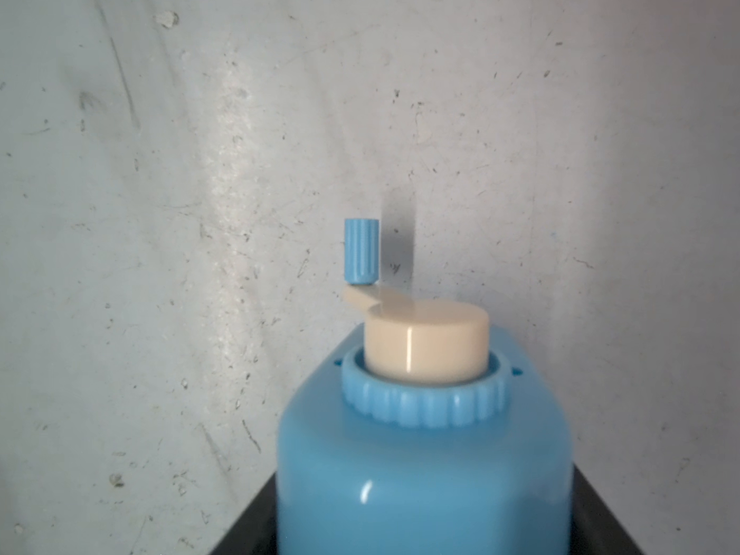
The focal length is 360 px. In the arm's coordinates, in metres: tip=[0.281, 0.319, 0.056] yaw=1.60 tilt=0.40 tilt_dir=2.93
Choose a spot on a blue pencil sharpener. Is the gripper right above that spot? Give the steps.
Blue pencil sharpener: at (455, 386)
Going straight down, the gripper lands at: (412, 395)
Error right in the picture: about 0.003 m
Error up in the picture: about 0.032 m
Picture right, in the arm's axes = (cos(yaw), sin(yaw)) = (cos(1.60), sin(1.60)) = (-0.029, 1.000)
Picture up, in the arm's axes = (-sin(yaw), cos(yaw)) = (-1.000, -0.029)
Move = error right * picture right + error up * picture up = 0.003 * (-0.029, 1.000) + 0.032 * (-1.000, -0.029) = (-0.032, 0.002) m
Goal = tip + move = (0.281, 0.319) + (-0.032, 0.002) = (0.249, 0.321) m
Distance to move = sqrt((-0.032)^2 + 0.002^2) = 0.032 m
Lined up (within 0.02 m)? 0.032 >= 0.02, so no
